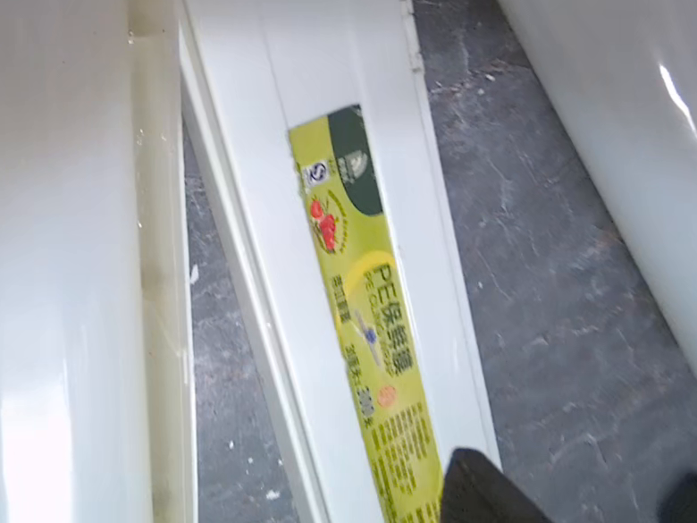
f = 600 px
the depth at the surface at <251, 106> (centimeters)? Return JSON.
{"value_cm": 18.3}
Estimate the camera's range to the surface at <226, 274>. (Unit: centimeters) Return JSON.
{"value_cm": 23.0}
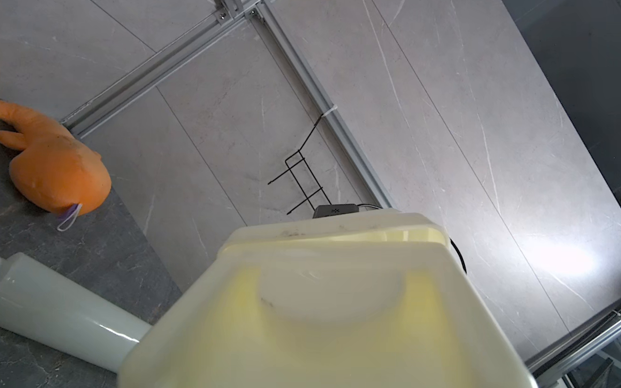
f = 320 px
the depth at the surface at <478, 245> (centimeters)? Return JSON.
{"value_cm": 72.0}
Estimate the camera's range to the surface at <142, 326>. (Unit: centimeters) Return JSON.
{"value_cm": 43.4}
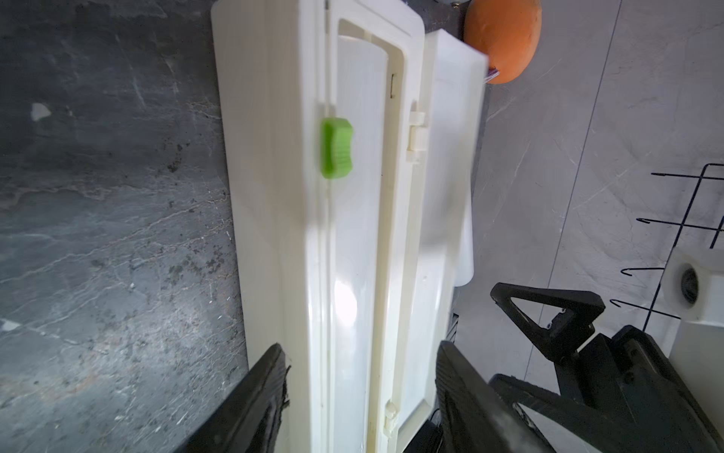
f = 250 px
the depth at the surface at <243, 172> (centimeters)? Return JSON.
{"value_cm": 13.0}
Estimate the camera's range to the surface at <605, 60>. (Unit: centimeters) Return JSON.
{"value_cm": 46.6}
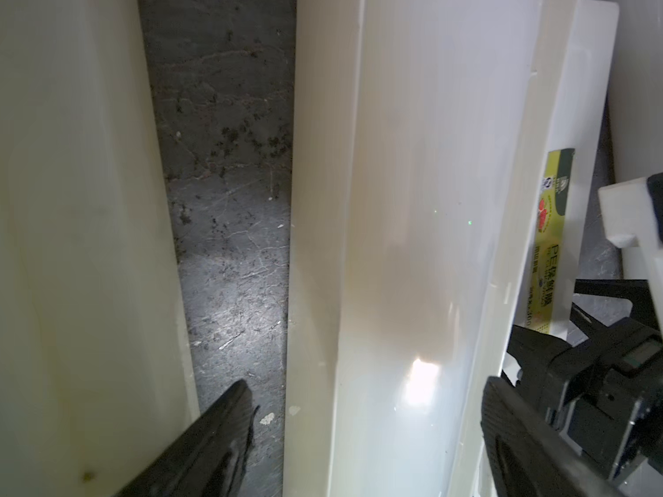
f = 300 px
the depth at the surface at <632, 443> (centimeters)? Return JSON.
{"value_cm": 12.1}
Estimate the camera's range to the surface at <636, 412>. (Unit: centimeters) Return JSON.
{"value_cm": 11.1}
